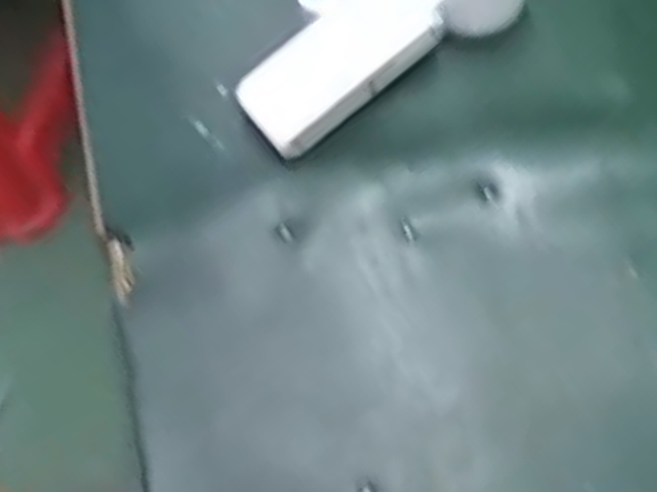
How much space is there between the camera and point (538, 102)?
0.502 meters

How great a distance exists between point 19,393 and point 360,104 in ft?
2.997

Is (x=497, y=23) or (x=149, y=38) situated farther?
(x=149, y=38)

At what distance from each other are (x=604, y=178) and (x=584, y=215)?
23 mm

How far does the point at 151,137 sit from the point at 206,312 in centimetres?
16.2

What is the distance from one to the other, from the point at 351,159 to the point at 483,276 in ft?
0.288

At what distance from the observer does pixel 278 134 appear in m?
0.480

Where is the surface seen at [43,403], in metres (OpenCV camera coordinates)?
(-0.349, 0.196, 1.277)

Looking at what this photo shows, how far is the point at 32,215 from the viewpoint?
129.0 centimetres

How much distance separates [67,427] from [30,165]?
0.330m

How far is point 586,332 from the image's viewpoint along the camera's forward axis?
18.00 inches

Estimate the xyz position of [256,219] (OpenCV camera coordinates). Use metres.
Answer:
(-0.033, -0.013, 0.484)

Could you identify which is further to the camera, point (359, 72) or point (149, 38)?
point (149, 38)

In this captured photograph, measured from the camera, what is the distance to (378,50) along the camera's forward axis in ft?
1.582

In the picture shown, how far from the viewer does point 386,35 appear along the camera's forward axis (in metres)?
0.483

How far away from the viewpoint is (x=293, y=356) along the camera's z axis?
0.468 m

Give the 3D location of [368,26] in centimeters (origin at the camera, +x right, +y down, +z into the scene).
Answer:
(2.1, -10.9, 48.5)

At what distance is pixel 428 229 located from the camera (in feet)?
1.587

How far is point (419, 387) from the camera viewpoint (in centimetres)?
46.0

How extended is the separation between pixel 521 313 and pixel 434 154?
3.65 inches
